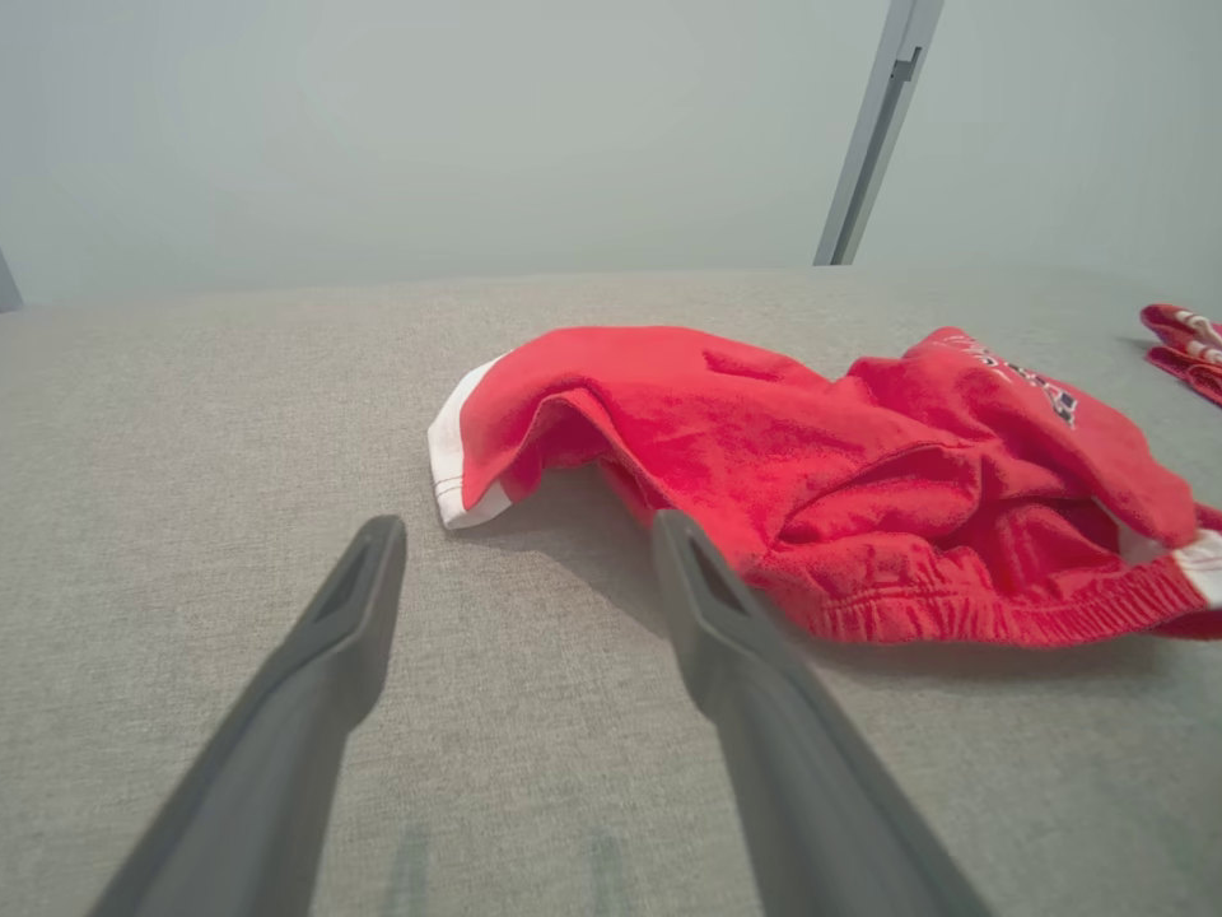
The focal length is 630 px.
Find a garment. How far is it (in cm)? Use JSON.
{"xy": [847, 473], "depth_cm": 19.5}
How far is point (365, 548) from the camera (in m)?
0.094
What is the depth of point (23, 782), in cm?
16.1
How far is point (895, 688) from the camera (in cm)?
19.6
